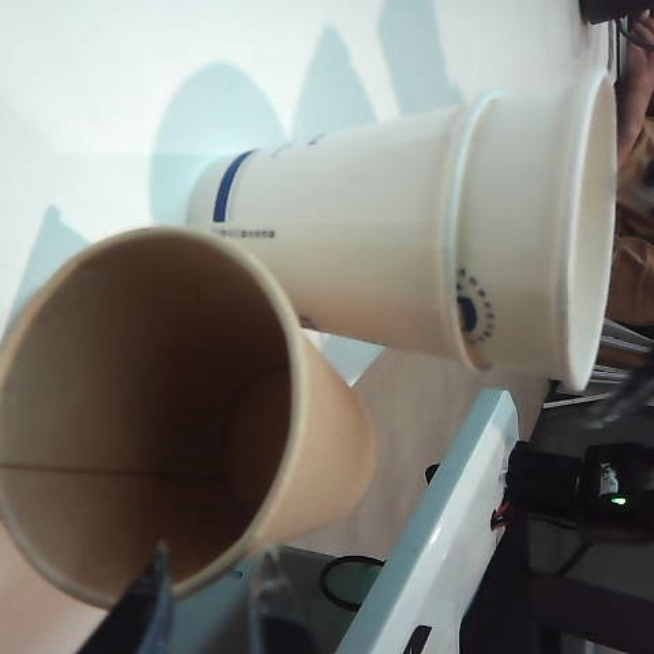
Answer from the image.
- depth to the brown cup @ (154, 424): 17.6 centimeters.
- L/R of the brown cup @ (154, 424) w.r.t. gripper: Left.
